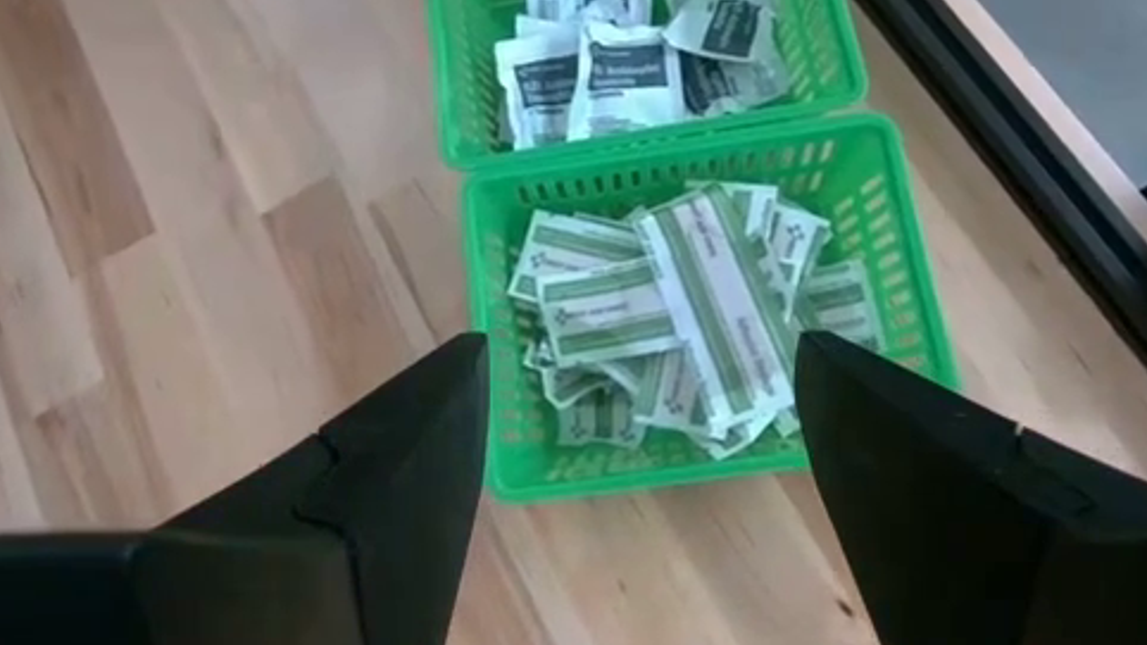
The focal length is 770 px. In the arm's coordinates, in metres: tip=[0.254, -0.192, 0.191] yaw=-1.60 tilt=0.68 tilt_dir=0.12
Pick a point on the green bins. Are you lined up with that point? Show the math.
Green bins: at (629, 393)
Spot straight below the gripper: (668, 425)
Offset right in the image ≈ -0.014 m
Offset up in the image ≈ 0.014 m
Image right, in the arm's axes = (cos(yaw), sin(yaw)) = (cos(-1.60), sin(-1.60)) = (-0.029, -1.000)
Image up, in the arm's axes = (-sin(yaw), cos(yaw)) = (1.000, -0.029)
Move = offset right × image right + offset up × image up = -0.014 × (-0.029, -1.000) + 0.014 × (1.000, -0.029) = (0.014, 0.014) m
Target = tip + move = (0.254, -0.192) + (0.014, 0.014) = (0.268, -0.178) m
Distance to move = √(0.014² + 0.014²) = 0.01980 m
Lined up (within 0.02 m)? 0.01980 < 0.02, so yes
